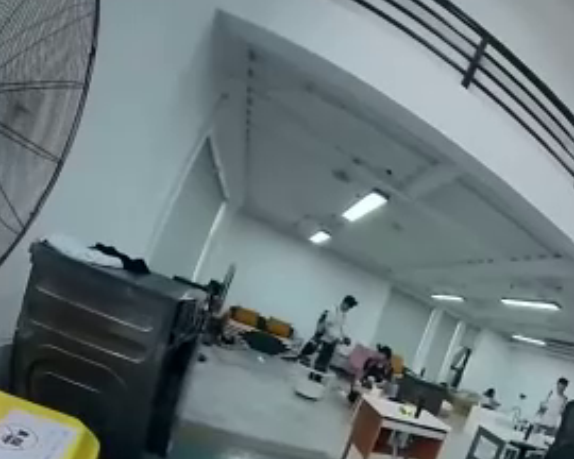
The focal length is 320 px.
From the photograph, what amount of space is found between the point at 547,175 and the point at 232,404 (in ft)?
12.263

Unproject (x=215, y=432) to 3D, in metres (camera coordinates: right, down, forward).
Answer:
(-0.601, 1.404, 2.073)

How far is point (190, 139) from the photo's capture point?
290.7cm

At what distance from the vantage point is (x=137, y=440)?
84.8cm

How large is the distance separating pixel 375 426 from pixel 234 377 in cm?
279.0

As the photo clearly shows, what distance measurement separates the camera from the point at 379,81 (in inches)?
82.09

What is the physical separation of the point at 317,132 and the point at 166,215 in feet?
5.479

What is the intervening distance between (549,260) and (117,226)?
13.725ft

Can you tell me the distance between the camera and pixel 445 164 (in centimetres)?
269.9

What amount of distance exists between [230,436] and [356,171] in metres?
2.992

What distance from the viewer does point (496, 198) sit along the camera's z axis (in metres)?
2.749

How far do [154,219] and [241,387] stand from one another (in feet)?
7.539

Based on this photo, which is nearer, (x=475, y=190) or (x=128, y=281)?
(x=128, y=281)

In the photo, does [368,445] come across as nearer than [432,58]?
Yes

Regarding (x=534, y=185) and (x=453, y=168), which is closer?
(x=534, y=185)

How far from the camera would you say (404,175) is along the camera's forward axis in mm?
3329

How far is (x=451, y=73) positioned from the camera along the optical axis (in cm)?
238.9

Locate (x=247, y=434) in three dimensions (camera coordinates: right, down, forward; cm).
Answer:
(-41.3, 161.2, 231.5)

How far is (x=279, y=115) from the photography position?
3529 mm

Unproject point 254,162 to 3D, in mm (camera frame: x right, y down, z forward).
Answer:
(-494, -990, 5096)

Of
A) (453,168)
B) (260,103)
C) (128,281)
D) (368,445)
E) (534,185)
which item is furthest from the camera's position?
(260,103)

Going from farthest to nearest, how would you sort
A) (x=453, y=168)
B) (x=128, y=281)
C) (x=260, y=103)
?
(x=260, y=103), (x=453, y=168), (x=128, y=281)

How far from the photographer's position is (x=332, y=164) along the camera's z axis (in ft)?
13.040
